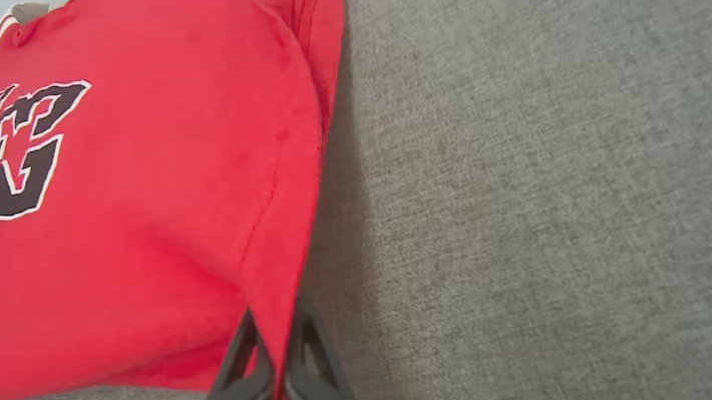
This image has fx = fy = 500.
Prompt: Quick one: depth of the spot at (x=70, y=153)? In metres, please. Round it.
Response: The camera is separated from the spot at (x=70, y=153) by 0.19 m.

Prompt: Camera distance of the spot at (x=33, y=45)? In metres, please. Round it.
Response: Relative to the camera, the spot at (x=33, y=45) sits at a depth of 0.30 m.

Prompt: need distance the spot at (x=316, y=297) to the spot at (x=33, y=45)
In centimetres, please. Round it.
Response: Measured point to point, the spot at (x=316, y=297) and the spot at (x=33, y=45) are 28 cm apart.

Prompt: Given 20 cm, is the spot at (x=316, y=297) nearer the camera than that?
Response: Yes

